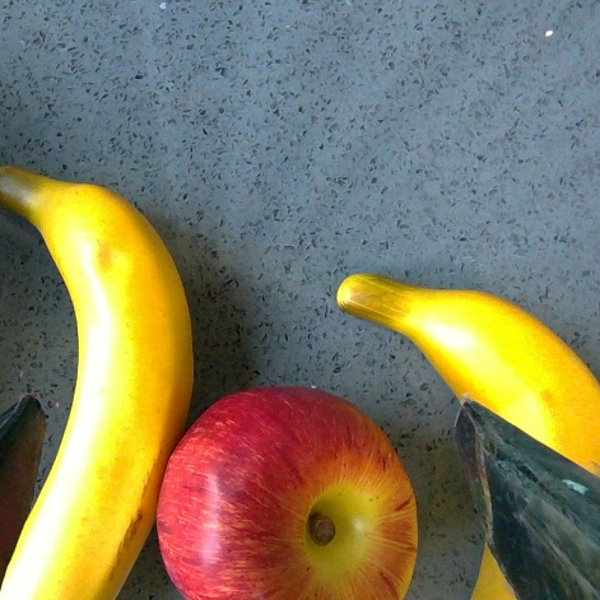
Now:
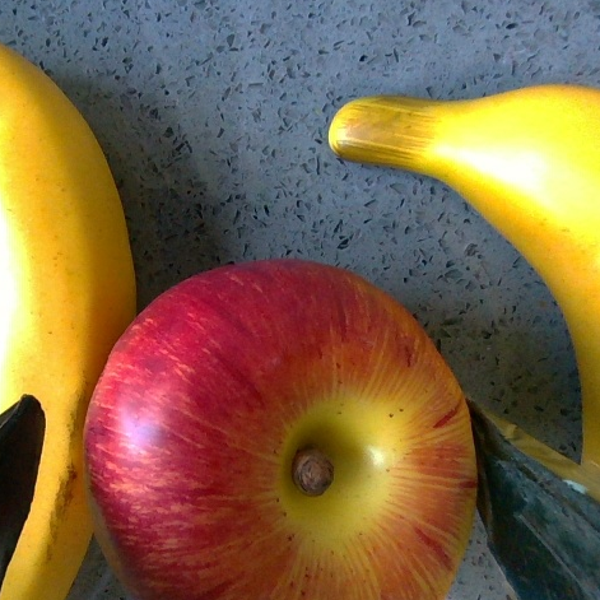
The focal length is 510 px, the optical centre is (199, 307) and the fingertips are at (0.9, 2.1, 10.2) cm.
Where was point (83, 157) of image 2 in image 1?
[174, 291]
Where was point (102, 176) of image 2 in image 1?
[184, 304]
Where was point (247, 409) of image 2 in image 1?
[293, 487]
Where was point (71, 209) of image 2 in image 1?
[168, 329]
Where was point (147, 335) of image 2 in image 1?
[231, 432]
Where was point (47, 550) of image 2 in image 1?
[111, 572]
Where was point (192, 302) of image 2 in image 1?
[262, 415]
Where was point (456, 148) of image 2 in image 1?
[422, 322]
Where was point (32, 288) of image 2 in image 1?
[134, 381]
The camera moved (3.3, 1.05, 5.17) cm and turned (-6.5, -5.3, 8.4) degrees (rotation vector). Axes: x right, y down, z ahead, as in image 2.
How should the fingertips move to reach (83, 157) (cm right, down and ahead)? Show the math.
In image 1: (174, 291)
Lens distortion: small
Without the rotation = (174, 291) rotated by (6.5, 5.3, -8.4) degrees = (215, 233)
Parallax in x = 215 - 83 = 132 px
Pixels from centre = 215 - 199 = 16 px
Depth = (focal length × move right - pixels from centre × move ahead) / parallax = (510 × 3.3 - 16 × 5.17) / 132 = (1683 - 82.72) / 132 = 1600.28 / 132 = 12.1 cm
Right of the camera = (x - centre x) × depth / focal length = (83 - 199) × 12.1 / 510 = -2.8 cm
Down from the camera = (y - centre y) × depth / focal length = (157 - 307) × 12.1 / 510 = -3.6 cm
Offset = (right, down, depth) - fingertips = (-2.8, -3.6, 12.1) - (0.9, 2.1, 10.2) = (-3.7, -5.7, 1.9) cm
Between the fingers? no
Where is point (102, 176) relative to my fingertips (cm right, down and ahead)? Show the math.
In image 1: (184, 304)
Lens distortion: small
Without the rotation = (184, 304) rotated by (6.5, 5.3, -8.4) degrees = (227, 245)
Parallax in x = 227 - 102 = 125 px
Pixels from centre = 227 - 199 = 28 px
Depth = (focal length × move right - pixels from centre × move ahead) / parallax = (510 × 3.3 - 28 × 5.17) / 125 = (1683 - 144.76) / 125 = 1538.24 / 125 = 12.3 cm
Right of the camera = (x - centre x) × depth / focal length = (102 - 199) × 12.3 / 510 = -2.3 cm
Down from the camera = (y - centre y) × depth / focal length = (176 - 307) × 12.3 / 510 = -3.2 cm
Offset = (right, down, depth) - fingertips = (-2.3, -3.2, 12.3) - (0.9, 2.1, 10.2) = (-3.2, -5.3, 2.1) cm
Between the fingers? no
